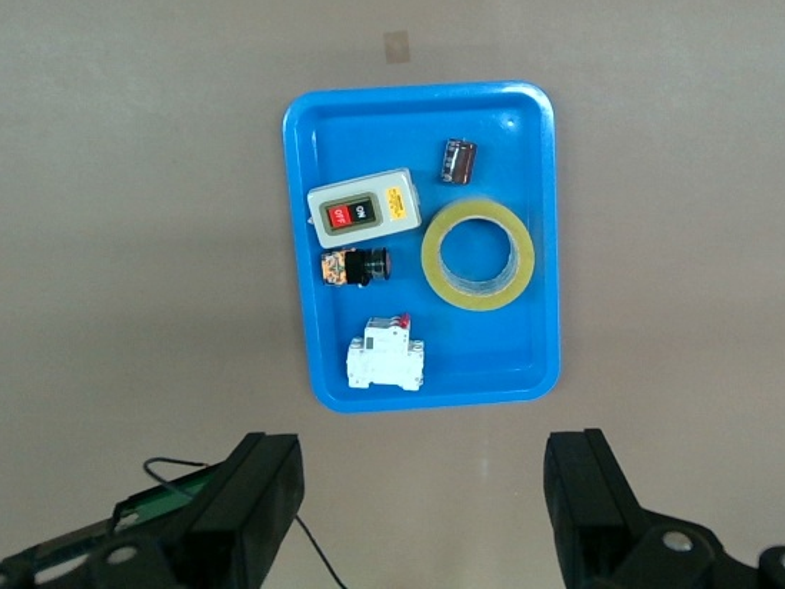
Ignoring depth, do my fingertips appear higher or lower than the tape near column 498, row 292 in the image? Lower
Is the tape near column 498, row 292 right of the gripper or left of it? Right
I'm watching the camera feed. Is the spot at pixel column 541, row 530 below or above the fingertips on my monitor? Below
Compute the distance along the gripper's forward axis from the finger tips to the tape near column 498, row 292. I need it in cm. 38.6cm
